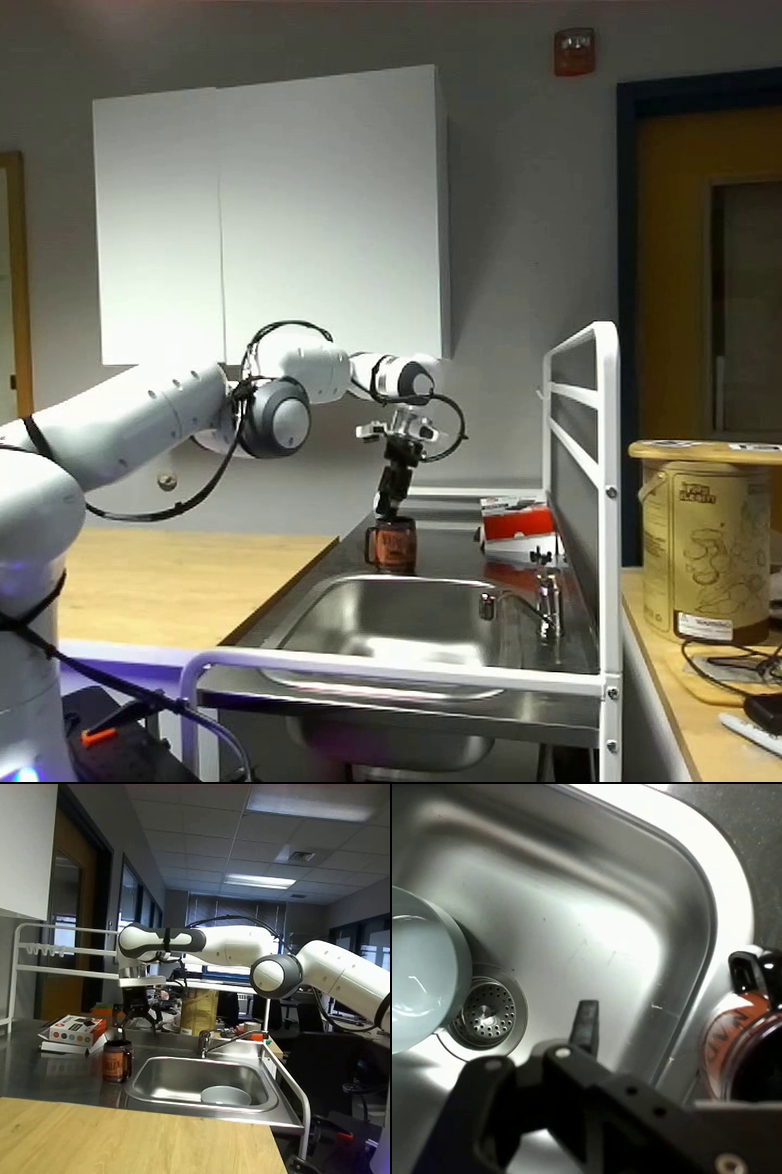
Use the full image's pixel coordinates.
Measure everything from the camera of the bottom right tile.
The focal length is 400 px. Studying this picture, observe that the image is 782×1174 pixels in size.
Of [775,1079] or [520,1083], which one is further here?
[775,1079]

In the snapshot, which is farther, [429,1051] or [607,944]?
[429,1051]

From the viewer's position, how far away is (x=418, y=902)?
44.1 cm

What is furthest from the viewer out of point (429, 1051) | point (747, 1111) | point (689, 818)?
point (429, 1051)

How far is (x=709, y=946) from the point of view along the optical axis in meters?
0.284

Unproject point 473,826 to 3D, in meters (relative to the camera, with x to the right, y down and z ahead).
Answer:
(-0.128, -0.173, 0.462)

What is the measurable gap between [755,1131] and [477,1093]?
0.065 metres

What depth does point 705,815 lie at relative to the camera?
10.99 inches

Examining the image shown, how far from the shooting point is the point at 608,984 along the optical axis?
1.470 feet

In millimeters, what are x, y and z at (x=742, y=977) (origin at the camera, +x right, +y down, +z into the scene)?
(101, -1, 250)

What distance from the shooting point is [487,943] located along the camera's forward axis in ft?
1.586

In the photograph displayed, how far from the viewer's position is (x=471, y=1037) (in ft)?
1.615

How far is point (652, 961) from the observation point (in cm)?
42.9

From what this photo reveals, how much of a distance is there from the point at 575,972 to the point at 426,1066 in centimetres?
21.8

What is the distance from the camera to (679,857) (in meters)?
0.291

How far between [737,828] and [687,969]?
0.478ft

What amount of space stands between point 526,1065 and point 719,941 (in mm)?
202
